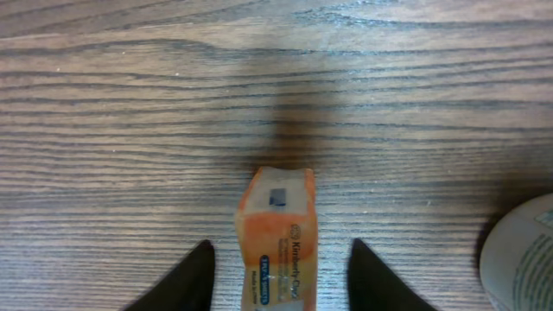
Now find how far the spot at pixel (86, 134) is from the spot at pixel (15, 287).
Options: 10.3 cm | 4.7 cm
10.3 cm
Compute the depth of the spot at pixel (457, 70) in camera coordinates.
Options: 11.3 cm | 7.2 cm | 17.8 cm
11.3 cm
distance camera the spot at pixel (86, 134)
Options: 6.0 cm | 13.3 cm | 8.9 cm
13.3 cm
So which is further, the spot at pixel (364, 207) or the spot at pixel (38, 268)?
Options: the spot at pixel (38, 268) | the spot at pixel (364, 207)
the spot at pixel (38, 268)
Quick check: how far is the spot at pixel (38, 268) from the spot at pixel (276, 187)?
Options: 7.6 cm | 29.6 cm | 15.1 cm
15.1 cm
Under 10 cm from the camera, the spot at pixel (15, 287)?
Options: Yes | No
No
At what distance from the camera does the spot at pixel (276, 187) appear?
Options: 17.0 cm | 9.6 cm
9.6 cm
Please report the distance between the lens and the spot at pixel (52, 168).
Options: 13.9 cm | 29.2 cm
13.9 cm
